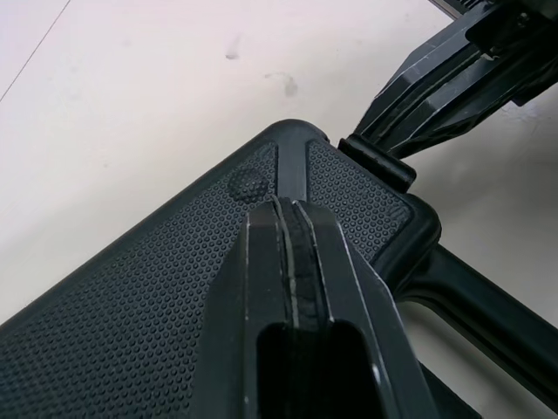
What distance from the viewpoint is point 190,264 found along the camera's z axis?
0.10 metres

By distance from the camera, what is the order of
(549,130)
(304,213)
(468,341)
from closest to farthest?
(304,213) < (468,341) < (549,130)

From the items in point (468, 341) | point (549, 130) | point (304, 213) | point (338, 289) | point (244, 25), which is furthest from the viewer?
point (244, 25)

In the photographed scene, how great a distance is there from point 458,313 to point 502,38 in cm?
9.1

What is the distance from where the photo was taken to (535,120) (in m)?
0.16

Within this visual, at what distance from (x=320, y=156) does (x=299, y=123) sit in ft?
0.05

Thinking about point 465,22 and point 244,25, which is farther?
point 244,25

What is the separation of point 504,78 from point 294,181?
79mm

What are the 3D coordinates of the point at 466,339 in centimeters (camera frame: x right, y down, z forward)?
(6.5, 4.5, 11.7)

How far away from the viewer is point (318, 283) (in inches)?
2.43

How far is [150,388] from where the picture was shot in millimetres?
83

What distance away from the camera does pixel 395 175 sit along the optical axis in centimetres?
11.7

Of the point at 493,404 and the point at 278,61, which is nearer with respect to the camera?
the point at 493,404

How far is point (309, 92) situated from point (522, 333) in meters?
0.15

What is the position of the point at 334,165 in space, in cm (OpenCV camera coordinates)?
(1.8, -1.4, 11.4)

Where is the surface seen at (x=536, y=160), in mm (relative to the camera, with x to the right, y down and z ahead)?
(117, -22, 153)

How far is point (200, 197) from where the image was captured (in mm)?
112

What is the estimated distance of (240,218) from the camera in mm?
106

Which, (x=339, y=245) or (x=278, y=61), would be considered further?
(x=278, y=61)

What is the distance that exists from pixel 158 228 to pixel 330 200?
0.06 metres

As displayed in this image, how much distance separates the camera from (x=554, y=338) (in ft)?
0.32

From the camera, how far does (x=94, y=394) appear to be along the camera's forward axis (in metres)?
0.09

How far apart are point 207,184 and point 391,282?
0.215ft
